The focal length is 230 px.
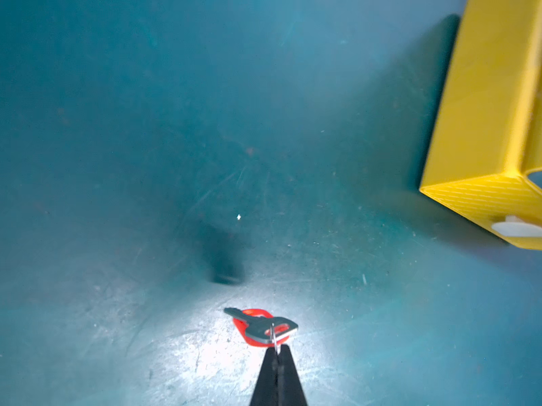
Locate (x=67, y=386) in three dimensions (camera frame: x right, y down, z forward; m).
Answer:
(-0.117, 0.099, 0.128)

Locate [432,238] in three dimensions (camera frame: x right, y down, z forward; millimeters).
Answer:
(159, 33, 217)

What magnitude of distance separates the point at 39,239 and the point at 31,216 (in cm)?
1.2

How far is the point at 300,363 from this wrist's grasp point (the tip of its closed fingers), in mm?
101

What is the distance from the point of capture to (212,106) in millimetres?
160

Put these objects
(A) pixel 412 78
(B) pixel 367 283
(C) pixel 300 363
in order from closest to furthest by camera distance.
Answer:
(C) pixel 300 363, (B) pixel 367 283, (A) pixel 412 78

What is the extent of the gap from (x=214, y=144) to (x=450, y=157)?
192 millimetres

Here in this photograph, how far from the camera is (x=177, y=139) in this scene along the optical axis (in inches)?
5.98

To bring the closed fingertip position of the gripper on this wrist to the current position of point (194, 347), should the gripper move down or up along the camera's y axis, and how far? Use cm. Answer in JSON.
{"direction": "down", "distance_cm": 3.5}

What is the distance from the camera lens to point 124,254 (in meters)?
0.140

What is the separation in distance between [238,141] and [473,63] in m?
0.214

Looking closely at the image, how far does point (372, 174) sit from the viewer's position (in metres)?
0.198

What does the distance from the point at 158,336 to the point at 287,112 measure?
0.169m

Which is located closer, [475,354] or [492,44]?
[492,44]

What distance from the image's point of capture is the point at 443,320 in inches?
8.66

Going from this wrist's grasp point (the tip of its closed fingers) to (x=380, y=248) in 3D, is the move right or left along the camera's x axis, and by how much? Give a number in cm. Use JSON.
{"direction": "right", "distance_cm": 9.5}

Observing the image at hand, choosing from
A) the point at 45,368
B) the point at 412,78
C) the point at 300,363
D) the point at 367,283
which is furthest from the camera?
the point at 412,78

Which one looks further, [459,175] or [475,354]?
[475,354]

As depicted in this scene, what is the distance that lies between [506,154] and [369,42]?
0.134 metres

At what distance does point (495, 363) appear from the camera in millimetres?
245

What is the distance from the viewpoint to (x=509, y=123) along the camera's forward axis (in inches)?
6.22

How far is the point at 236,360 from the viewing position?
0.156m

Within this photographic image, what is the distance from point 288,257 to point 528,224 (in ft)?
0.681

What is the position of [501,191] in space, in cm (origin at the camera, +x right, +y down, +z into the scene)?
(17.3, -0.8, 16.6)

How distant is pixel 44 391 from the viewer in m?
0.125

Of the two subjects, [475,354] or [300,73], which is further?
[475,354]

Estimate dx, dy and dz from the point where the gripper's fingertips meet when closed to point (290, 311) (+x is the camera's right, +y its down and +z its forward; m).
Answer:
(0.012, 0.022, 0.077)
